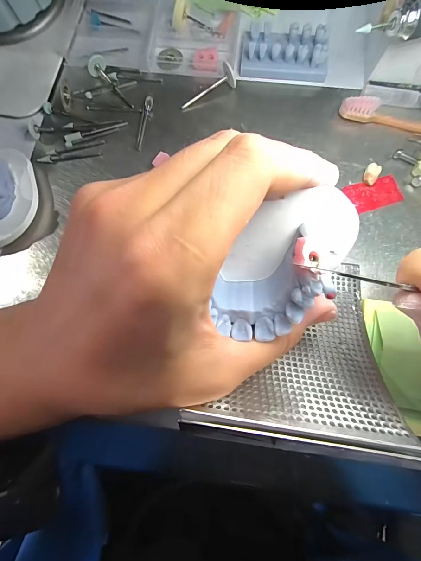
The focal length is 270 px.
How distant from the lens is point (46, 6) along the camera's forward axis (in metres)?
0.22

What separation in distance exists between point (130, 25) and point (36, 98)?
0.345ft

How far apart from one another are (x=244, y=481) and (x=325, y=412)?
0.665 ft

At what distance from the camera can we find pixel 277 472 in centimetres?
26.1

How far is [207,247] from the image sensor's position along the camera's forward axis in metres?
0.07

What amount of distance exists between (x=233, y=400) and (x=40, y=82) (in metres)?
0.28

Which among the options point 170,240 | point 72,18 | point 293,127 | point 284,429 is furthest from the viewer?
point 72,18

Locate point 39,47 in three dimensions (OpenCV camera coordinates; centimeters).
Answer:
(-14.5, -19.7, 22.5)

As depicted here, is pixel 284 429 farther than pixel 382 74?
No

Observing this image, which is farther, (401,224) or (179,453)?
(179,453)

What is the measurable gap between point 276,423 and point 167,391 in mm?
49

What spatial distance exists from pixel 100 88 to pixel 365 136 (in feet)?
0.71

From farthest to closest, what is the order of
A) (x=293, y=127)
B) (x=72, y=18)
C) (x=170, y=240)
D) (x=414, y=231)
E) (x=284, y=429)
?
(x=72, y=18) > (x=293, y=127) > (x=414, y=231) > (x=284, y=429) > (x=170, y=240)

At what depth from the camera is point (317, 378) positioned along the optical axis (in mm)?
136

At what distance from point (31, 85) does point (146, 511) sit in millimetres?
383

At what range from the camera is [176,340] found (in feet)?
0.29

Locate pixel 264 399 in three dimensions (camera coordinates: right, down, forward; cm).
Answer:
(2.5, 5.5, 12.2)

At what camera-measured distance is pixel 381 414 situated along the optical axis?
0.398 ft

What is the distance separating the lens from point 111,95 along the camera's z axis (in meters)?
0.22

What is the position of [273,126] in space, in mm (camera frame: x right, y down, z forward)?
(49, -121, 208)

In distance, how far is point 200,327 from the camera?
9.7 centimetres

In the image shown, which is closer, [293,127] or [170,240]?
[170,240]

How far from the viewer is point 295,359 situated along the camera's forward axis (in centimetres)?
14.4
